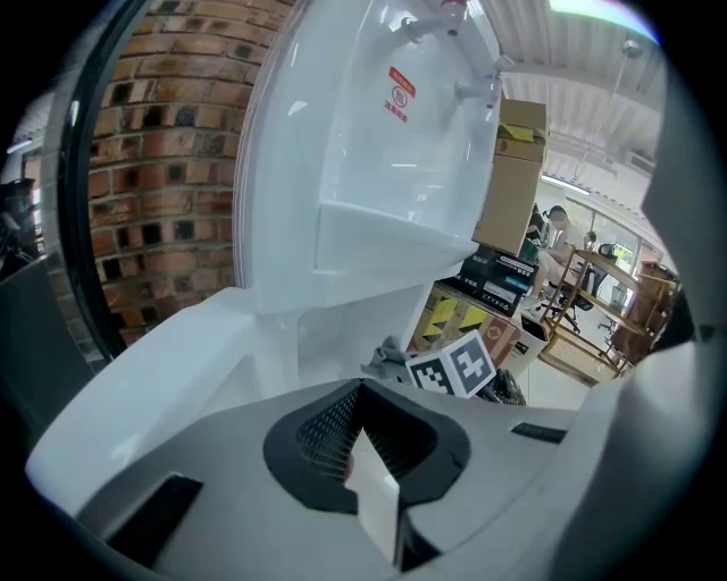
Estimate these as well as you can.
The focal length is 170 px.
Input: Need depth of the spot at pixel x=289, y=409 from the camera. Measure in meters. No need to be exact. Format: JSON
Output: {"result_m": 0.06}
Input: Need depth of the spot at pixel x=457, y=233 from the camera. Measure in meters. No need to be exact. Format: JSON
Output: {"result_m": 0.24}
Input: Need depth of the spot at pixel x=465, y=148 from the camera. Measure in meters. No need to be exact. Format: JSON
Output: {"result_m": 0.18}
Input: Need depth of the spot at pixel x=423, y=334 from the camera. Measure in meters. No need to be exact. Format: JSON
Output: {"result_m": 0.53}
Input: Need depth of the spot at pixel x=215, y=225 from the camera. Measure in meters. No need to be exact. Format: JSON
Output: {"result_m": 0.30}
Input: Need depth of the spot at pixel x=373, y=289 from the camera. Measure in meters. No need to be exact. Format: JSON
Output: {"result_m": 0.12}
